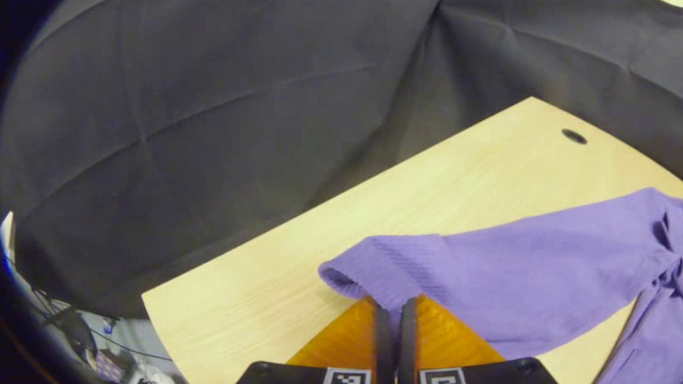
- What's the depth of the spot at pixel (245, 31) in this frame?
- 0.510 m.
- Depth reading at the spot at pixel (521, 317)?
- 0.136 m.
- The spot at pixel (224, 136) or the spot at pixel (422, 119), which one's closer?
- The spot at pixel (224, 136).
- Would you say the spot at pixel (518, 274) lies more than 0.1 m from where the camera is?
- Yes.
